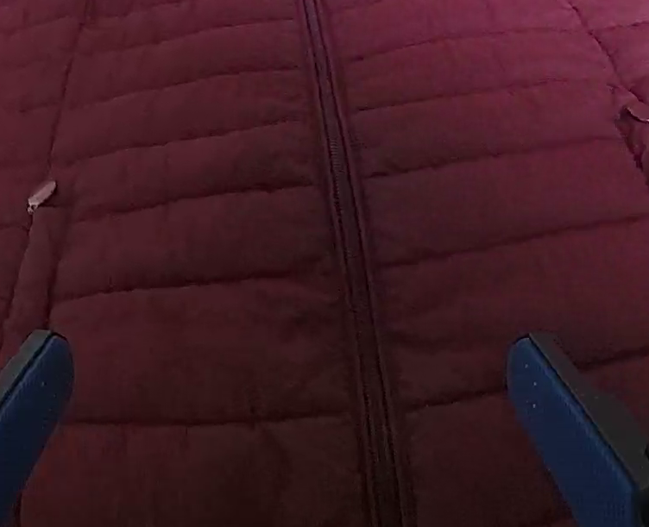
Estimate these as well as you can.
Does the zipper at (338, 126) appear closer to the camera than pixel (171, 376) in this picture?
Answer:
No.
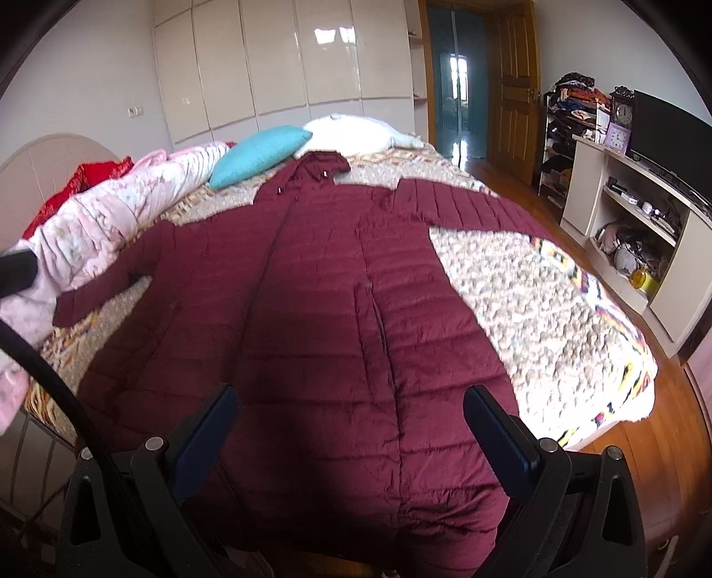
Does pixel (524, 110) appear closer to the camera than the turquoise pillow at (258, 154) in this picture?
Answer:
No.
